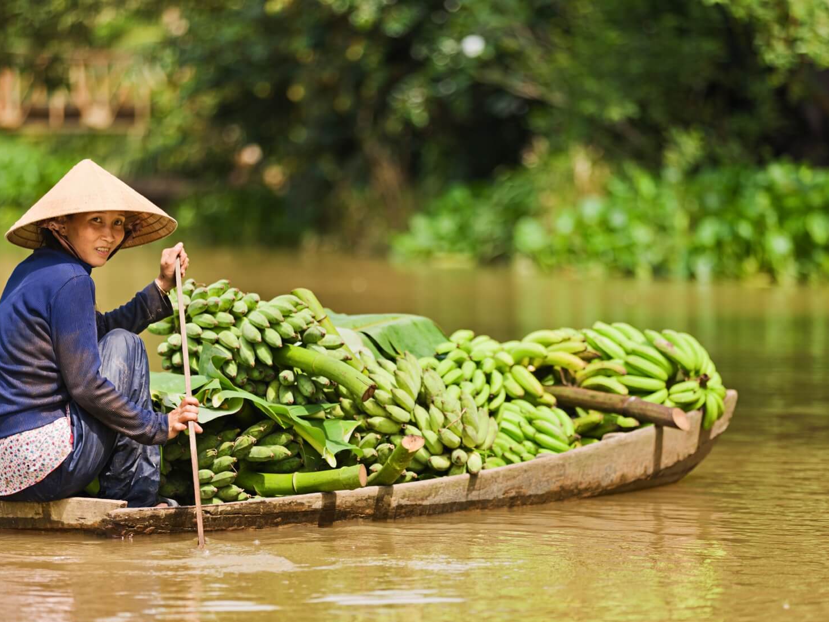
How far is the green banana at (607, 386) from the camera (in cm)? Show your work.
Edges: (581, 382), (629, 391)
Real size ≈ 20.9 cm
Size in the image = √((629 − 581)² + (391 − 382)²) = 49 px
Focal length ≈ 3410 px
Depth = focal length × real size / size in the image = 3410 × 20.9 / 49 = 1454.5 cm
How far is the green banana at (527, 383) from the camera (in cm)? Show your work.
Edges: (512, 366), (542, 396)
Real size ≈ 17.9 cm
Size in the image = √((542 − 512)² + (396 − 366)²) = 42 px
Depth = focal length × real size / size in the image = 3410 × 17.9 / 42 = 1453.3 cm
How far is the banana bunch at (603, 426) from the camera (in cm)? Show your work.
Edges: (579, 442), (640, 423)
Real size ≈ 27.9 cm
Size in the image = √((640 − 579)² + (442 − 423)²) = 64 px
Depth = focal length × real size / size in the image = 3410 × 27.9 / 64 = 1486.5 cm
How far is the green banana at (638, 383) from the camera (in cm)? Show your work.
Edges: (616, 378), (665, 385)
Real size ≈ 21.4 cm
Size in the image = √((665 − 616)² + (385 − 378)²) = 49 px
Depth = focal length × real size / size in the image = 3410 × 21.4 / 49 = 1489.3 cm
